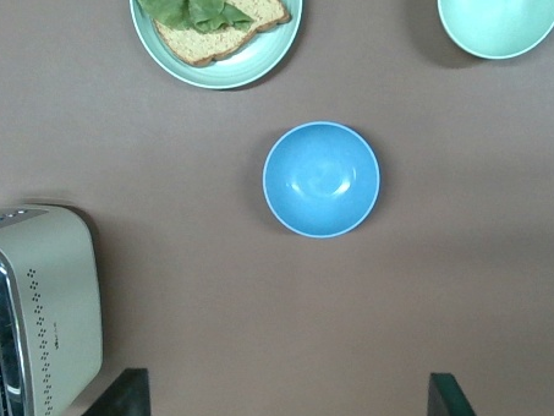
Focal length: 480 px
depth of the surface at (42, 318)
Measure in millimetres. About 521 mm.
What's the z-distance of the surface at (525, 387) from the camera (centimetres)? About 61.5 cm.
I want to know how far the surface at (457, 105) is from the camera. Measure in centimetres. About 56.6 cm.
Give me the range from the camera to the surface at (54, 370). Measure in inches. About 21.5 in.
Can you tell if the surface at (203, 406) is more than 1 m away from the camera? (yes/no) No.
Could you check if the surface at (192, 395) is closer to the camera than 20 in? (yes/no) No.
